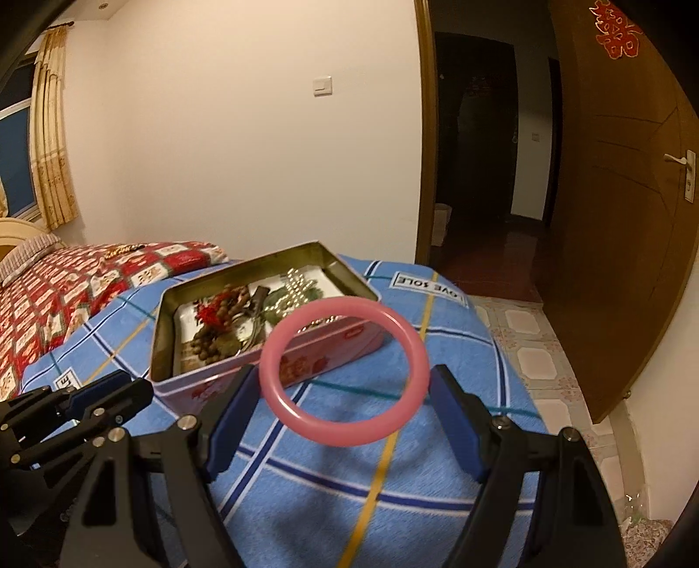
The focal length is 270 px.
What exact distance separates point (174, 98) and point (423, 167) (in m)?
1.505

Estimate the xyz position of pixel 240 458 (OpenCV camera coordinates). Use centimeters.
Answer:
(-7.0, 11.1, 15.3)

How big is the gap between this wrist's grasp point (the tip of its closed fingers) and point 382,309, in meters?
0.037

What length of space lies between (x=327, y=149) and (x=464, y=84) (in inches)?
77.16

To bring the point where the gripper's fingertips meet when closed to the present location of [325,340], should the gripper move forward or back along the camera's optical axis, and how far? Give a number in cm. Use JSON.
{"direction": "forward", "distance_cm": 6.8}

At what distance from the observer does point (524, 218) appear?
7.691 feet

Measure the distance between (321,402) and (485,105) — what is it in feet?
9.522

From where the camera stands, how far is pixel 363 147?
3.496ft

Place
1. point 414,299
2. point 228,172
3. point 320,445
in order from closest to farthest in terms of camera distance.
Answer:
point 320,445 → point 414,299 → point 228,172

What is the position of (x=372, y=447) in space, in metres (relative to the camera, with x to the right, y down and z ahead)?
(0.020, 0.098, 0.156)

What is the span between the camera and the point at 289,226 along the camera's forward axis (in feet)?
4.517

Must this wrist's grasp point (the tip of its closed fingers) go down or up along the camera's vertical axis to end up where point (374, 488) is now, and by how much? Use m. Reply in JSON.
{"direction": "down", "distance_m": 0.079}

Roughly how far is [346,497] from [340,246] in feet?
4.302

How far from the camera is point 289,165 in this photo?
1.183 m

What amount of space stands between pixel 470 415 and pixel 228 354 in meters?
0.196

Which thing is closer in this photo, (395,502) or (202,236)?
(395,502)

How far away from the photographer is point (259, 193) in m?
1.303

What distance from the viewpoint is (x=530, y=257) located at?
5.973ft

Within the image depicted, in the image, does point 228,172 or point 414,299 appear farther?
point 228,172

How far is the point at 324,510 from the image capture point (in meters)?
0.123

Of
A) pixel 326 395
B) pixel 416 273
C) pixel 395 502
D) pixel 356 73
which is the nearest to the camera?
pixel 395 502

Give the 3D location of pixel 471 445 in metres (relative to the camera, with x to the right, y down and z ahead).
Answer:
(0.041, 0.047, 0.069)

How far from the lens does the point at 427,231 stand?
1.226 metres

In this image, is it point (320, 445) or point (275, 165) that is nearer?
point (320, 445)

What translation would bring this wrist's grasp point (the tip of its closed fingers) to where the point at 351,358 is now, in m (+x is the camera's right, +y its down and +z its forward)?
(0.007, 0.014, 0.092)

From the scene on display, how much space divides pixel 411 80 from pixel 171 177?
1487mm

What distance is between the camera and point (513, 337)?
1.064 meters
